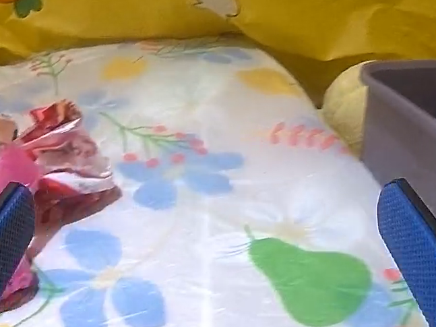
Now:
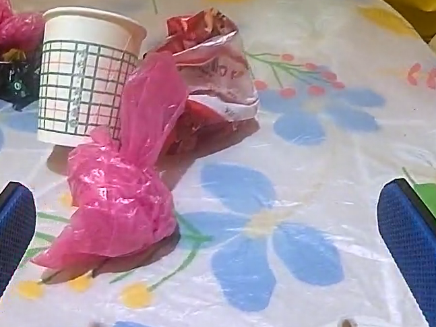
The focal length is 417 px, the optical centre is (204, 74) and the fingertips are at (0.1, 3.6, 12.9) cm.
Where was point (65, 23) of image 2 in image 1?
out of view
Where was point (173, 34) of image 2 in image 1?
[37, 122]
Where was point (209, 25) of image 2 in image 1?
[61, 114]
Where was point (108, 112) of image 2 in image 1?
out of view
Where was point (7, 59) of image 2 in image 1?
out of view
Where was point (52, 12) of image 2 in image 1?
out of view
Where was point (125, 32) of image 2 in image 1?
out of view
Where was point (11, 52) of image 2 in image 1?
out of view
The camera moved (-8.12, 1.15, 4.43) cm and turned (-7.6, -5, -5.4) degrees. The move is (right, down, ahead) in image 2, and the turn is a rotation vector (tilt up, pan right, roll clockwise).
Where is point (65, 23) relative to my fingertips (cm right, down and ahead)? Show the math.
In image 1: out of view, so can't triangulate
Estimated depth ≈ 22.4 cm
Right of the camera ≈ -7.8 cm
Down from the camera ≈ -2.8 cm
Offset = (right, down, depth) − fingertips = (-7.8, -2.8, 22.4) − (0.1, 3.6, 12.9) = (-7.9, -6.4, 9.5) cm
Would closing now pinch that exact spot? no
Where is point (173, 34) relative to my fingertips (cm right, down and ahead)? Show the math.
In image 1: (37, 122)
Lens distortion: too large to triangulate
Estimated depth ≈ 25.3 cm
Right of the camera = (x − centre x) × depth / focal length = (173 − 204) × 25.3 / 417 = -1.9 cm
Down from the camera = (y − centre y) × depth / focal length = (34 − 74) × 25.3 / 417 = -2.4 cm
Offset = (right, down, depth) − fingertips = (-1.9, -2.4, 25.3) − (0.1, 3.6, 12.9) = (-2.0, -6.0, 12.4) cm
Would closing now pinch that exact spot? no
